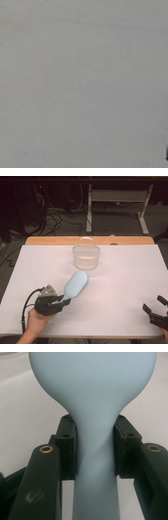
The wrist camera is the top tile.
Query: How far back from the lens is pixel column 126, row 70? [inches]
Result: It's 11 in away.
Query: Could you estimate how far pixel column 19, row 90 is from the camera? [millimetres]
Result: Maybe 253 mm.
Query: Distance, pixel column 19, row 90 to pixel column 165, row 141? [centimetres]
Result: Roughly 10 cm in a straight line.
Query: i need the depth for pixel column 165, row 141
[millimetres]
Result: It's about 219 mm away.
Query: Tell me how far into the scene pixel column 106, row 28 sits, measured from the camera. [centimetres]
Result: I'd estimate 34 cm.
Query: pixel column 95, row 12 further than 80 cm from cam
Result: no
